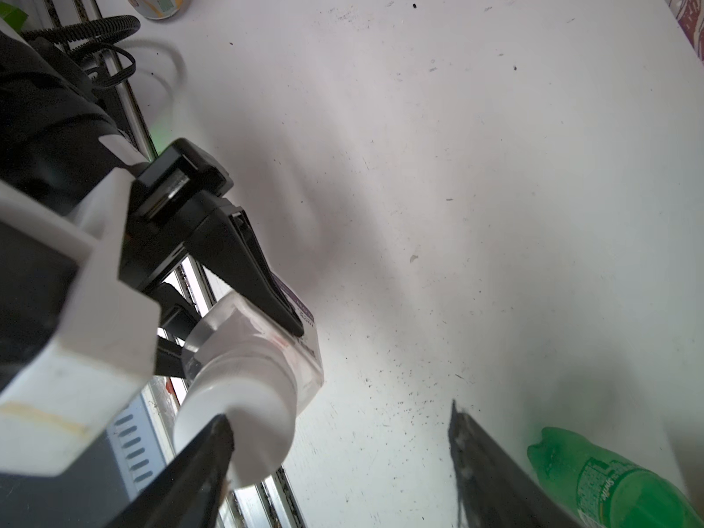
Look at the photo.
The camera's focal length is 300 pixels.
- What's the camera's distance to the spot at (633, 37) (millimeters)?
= 414
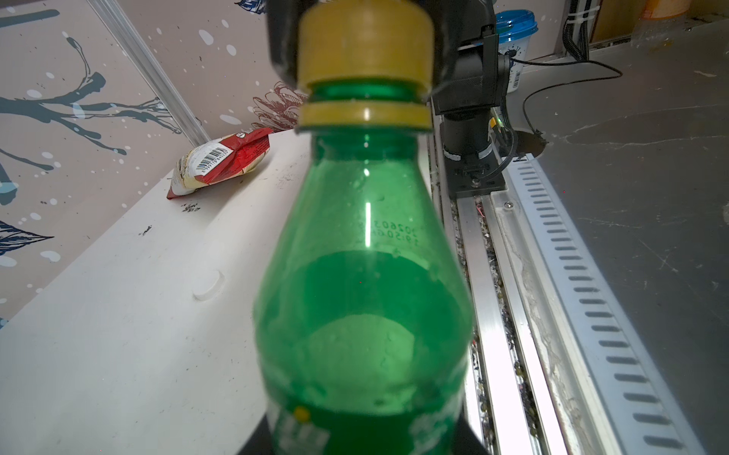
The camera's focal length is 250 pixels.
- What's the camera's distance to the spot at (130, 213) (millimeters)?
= 605
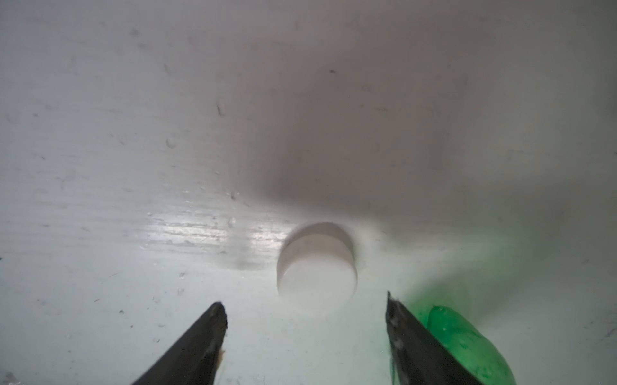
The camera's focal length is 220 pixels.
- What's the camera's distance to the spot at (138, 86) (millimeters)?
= 77
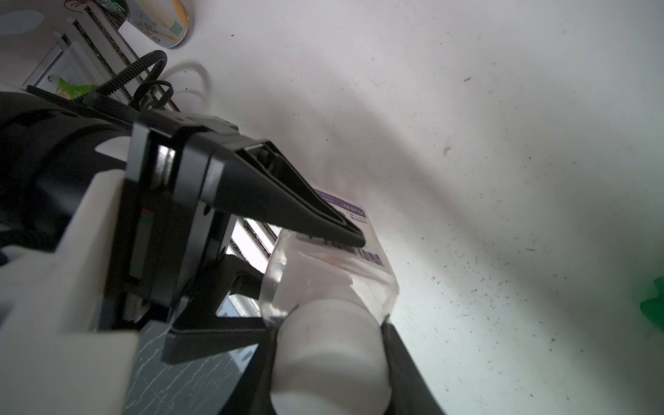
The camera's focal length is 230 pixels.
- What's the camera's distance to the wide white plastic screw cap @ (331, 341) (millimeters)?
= 71
